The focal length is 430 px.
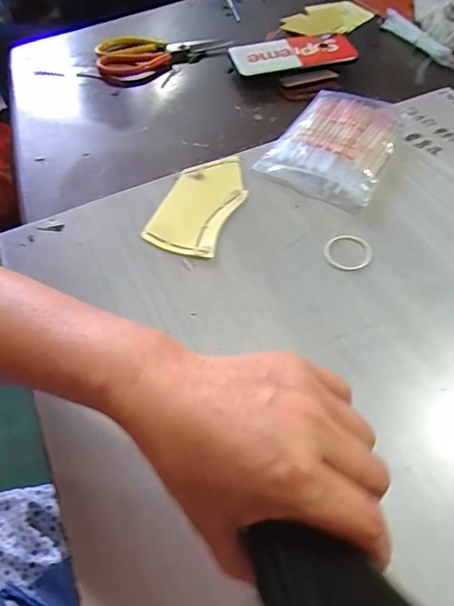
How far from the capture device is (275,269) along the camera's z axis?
38.4cm

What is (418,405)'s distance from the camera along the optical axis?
314mm

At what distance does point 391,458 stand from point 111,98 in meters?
0.503

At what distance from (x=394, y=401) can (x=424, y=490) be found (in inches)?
2.38

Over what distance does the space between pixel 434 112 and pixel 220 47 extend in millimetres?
296

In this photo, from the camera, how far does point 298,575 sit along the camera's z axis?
0.634 ft

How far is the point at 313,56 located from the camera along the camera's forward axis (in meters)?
0.575

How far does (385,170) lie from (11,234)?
383 mm

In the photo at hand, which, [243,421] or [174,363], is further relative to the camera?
[174,363]

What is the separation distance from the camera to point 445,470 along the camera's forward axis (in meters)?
0.289

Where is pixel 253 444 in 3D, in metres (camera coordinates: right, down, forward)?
(0.011, 0.062, 0.191)

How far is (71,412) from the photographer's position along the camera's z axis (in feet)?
0.976

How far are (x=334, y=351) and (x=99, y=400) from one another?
194 mm

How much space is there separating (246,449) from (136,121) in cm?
43.8

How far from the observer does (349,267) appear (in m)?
0.387

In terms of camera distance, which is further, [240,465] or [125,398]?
[125,398]

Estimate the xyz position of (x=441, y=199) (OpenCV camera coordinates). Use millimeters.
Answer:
(216, -104, 437)

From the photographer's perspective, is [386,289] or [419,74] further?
[419,74]

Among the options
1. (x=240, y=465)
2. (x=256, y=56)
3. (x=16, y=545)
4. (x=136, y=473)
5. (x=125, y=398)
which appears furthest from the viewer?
(x=256, y=56)

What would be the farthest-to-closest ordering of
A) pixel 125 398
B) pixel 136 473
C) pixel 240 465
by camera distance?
1. pixel 136 473
2. pixel 125 398
3. pixel 240 465

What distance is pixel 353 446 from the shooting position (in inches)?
8.19

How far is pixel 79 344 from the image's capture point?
228 millimetres

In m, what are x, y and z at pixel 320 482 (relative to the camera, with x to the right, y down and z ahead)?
(0.040, 0.077, 0.187)
